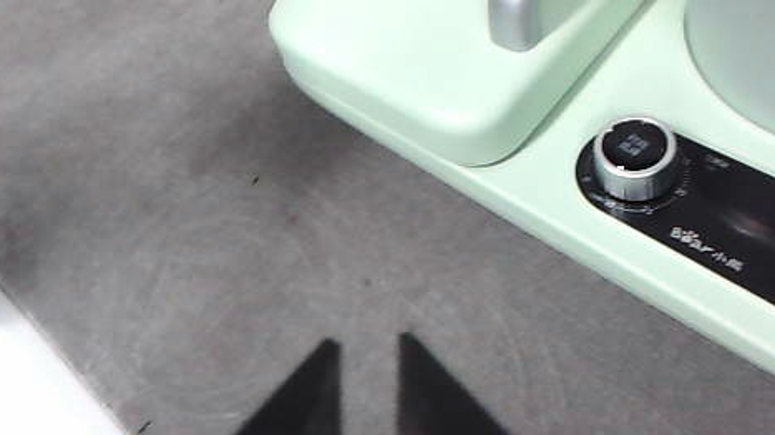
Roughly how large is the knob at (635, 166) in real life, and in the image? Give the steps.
Actual size ~ 3.6 cm
Opposite edges: (635, 118), (635, 201)
Apparent size = 201 - 118 = 83 px
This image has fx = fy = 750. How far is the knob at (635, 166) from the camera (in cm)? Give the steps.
Depth = focal length * actual size / apparent size = 750 * 3.6 / 83 = 32.5 cm
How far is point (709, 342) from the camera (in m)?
0.339
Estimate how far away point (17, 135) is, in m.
0.569
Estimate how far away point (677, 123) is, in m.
0.341
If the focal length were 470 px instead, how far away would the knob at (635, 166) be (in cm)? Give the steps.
Depth = focal length * actual size / apparent size = 470 * 3.6 / 83 = 20.4 cm
